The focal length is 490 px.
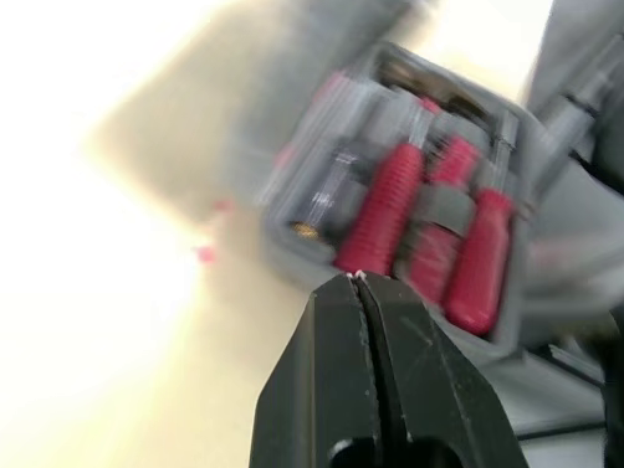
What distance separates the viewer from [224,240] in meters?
0.206

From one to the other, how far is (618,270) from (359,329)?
0.363 meters

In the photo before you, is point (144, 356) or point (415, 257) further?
point (415, 257)

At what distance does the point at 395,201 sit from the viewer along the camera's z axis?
0.767ft

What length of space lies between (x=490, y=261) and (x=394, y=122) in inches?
3.95

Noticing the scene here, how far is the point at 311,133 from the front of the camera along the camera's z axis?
24.4cm

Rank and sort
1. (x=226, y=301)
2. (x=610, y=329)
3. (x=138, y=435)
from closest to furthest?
(x=138, y=435) → (x=226, y=301) → (x=610, y=329)

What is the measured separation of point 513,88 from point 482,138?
0.107 meters

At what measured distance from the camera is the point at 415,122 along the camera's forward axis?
286mm

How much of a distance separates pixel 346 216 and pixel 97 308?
11.1cm

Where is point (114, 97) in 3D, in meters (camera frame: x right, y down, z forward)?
(-0.091, -0.063, 0.226)

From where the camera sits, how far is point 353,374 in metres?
0.063

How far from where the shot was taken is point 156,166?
0.214 meters

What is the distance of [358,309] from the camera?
0.248 ft

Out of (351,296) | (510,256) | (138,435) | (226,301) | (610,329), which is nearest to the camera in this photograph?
(351,296)

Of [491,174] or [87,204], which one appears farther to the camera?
[491,174]

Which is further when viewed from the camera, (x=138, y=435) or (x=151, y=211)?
(x=151, y=211)

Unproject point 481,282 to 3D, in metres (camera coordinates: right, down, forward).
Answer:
(0.076, 0.022, 0.216)

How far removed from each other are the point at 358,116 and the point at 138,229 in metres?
0.136

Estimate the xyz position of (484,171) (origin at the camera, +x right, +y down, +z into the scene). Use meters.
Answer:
(0.098, -0.035, 0.276)

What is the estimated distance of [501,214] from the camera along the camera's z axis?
0.248 meters

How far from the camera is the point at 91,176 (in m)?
0.201

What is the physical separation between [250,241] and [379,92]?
13.8 centimetres
